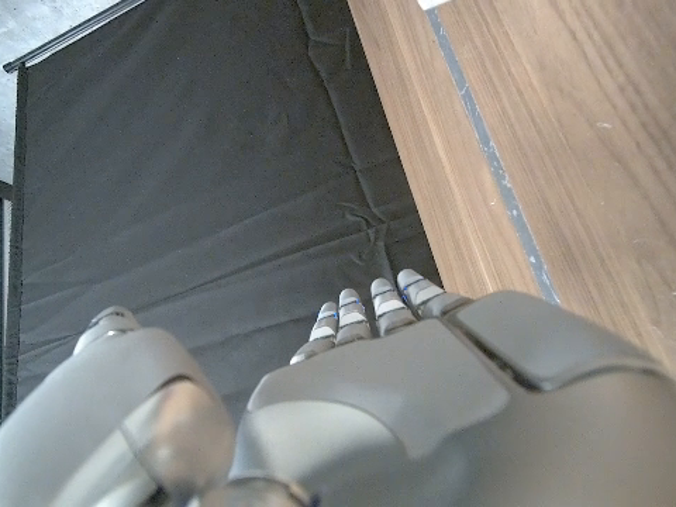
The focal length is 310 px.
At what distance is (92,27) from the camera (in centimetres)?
78.3

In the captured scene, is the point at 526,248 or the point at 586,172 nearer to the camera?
the point at 586,172

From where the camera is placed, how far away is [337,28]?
2.220 ft

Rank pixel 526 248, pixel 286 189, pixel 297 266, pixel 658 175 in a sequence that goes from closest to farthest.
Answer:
pixel 658 175, pixel 526 248, pixel 297 266, pixel 286 189

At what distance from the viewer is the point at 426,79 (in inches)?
15.18

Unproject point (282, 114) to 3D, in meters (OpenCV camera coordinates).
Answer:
(-0.117, -0.260, 0.639)

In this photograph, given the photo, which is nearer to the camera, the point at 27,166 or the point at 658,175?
the point at 658,175

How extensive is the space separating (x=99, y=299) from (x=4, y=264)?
1082 mm

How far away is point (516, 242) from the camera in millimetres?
292

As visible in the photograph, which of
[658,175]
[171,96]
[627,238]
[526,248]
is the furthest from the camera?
[171,96]

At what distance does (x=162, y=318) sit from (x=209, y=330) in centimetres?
9.9

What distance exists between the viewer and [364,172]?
588 mm

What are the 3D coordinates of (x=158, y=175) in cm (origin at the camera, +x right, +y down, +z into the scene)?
(-38.7, -15.4, 63.8)

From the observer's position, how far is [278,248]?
56.8cm

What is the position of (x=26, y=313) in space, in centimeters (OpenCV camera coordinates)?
(-65.8, 11.6, 58.9)

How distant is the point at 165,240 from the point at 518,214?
59.1 cm

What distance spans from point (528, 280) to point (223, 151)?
0.573 m

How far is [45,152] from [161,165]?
33.6 cm

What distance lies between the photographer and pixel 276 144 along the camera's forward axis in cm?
62.3

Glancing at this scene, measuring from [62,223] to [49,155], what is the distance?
0.602 feet

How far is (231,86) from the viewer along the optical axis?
672 millimetres

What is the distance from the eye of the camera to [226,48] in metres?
0.701
